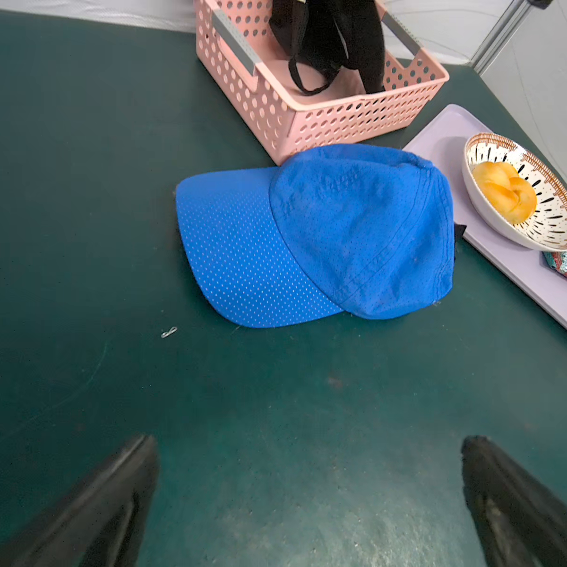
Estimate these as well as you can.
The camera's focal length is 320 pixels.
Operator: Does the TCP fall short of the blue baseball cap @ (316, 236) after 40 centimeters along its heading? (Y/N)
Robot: N
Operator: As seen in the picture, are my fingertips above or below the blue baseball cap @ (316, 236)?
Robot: Below.
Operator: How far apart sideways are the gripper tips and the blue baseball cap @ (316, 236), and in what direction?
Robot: 0.8 centimeters right.
